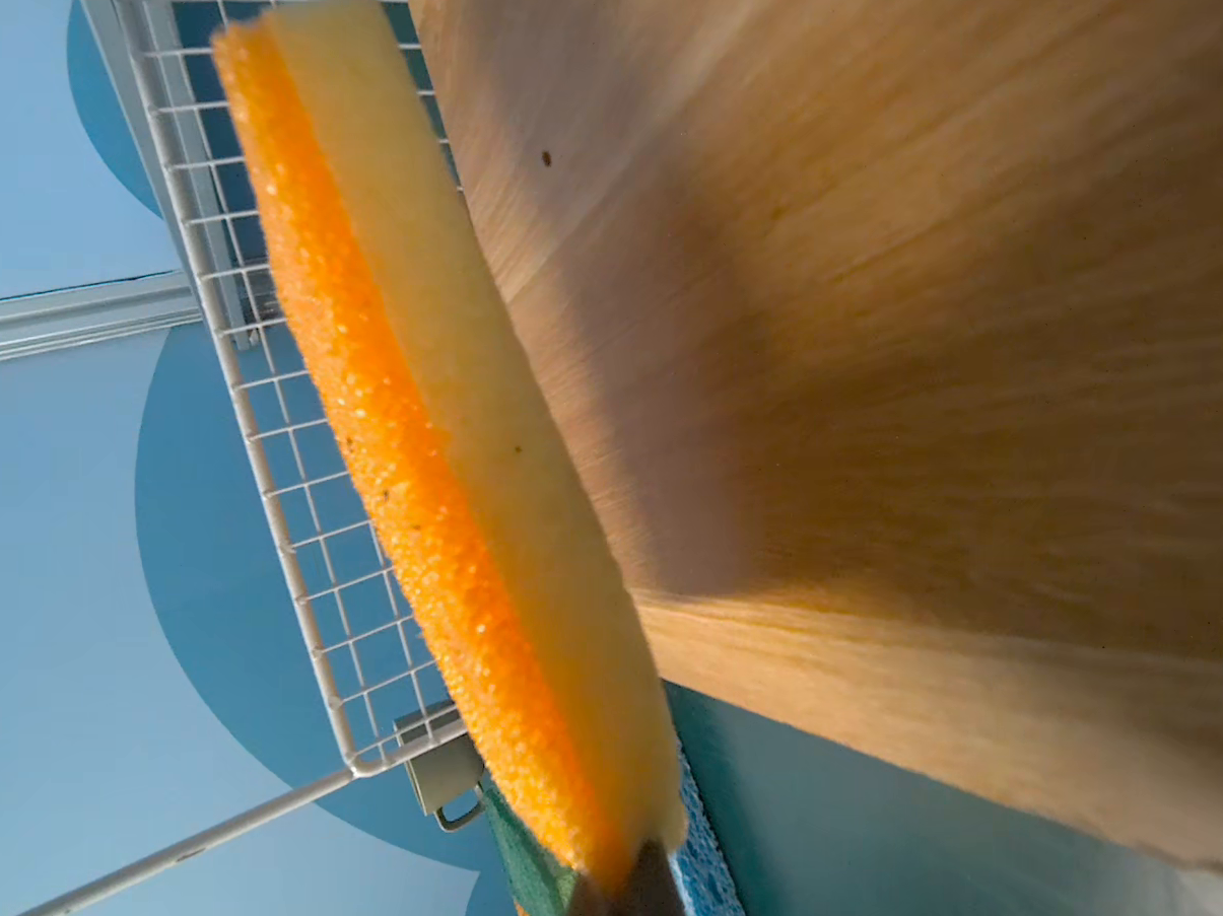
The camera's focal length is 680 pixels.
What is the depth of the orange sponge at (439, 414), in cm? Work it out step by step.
Physical size ≈ 11.2 cm
Edges: (270, 13), (630, 866)
Size in pixels = √((630 − 270)² + (866 − 13)²) = 926 px
Distance from the camera = focal length × physical size ÷ size in pixels = 680 × 11.2 ÷ 926 = 8.2 cm
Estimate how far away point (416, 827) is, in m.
0.646
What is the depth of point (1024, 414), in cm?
7.3
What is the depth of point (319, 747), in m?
0.620
